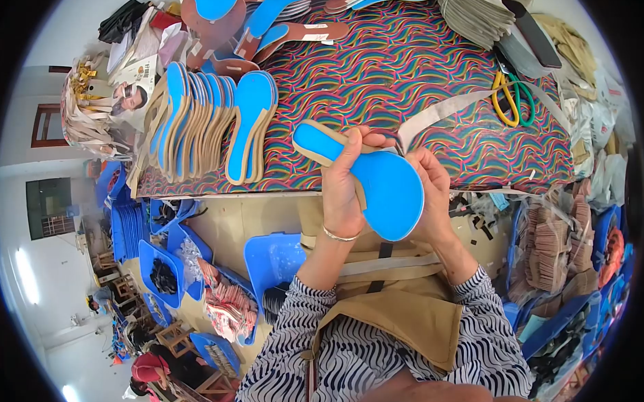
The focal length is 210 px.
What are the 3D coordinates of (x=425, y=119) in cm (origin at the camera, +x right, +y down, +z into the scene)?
(16.6, -12.9, 28.9)

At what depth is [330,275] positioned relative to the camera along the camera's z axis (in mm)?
338

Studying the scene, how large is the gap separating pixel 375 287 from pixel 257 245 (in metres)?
0.91

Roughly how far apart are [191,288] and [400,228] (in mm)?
1807

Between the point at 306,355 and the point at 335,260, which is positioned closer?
the point at 306,355

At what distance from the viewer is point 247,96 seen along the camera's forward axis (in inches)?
13.56

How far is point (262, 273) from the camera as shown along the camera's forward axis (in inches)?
45.47

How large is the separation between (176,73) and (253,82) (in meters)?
0.15

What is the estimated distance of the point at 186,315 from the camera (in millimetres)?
1742

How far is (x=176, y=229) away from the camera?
1.31 m

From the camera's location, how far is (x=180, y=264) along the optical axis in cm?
128.2

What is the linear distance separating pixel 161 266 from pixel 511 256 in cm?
234.8

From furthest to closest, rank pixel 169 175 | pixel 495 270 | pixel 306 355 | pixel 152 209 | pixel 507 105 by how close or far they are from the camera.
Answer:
pixel 152 209, pixel 495 270, pixel 169 175, pixel 507 105, pixel 306 355

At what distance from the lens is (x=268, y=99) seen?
33.9 centimetres

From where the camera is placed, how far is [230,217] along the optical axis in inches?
52.32

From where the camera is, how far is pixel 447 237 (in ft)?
0.82

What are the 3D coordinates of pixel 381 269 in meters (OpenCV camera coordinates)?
(0.119, 0.138, 0.398)

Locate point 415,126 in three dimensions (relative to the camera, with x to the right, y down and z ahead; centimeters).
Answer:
(14.1, -11.2, 28.3)

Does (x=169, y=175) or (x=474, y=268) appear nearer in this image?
(x=474, y=268)

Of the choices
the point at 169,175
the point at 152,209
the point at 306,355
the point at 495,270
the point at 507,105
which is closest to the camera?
the point at 306,355

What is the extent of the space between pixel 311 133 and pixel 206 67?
0.34 m

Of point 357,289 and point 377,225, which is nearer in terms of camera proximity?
point 377,225

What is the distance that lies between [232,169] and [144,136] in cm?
46.3
